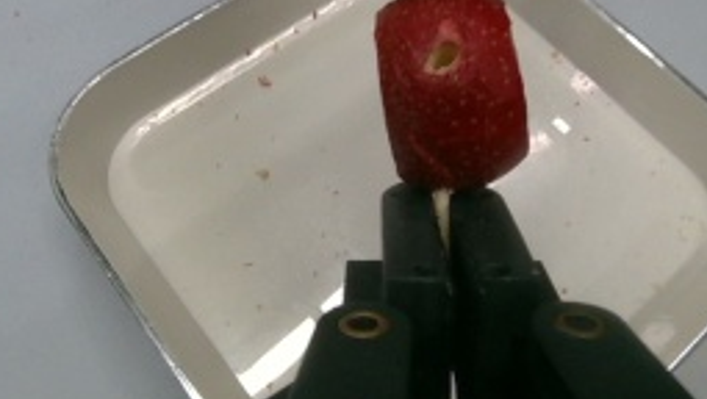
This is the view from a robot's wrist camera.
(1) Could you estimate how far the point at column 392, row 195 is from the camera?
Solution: 9.9 cm.
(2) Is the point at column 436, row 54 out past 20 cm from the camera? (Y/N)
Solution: N.
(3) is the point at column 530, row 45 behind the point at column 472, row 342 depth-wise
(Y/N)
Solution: Y.
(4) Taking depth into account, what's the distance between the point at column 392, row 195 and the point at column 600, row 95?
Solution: 11.1 cm.
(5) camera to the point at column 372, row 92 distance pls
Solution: 17.9 cm.
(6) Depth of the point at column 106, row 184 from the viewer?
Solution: 16.7 cm.
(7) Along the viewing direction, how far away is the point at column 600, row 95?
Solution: 18.0 cm.
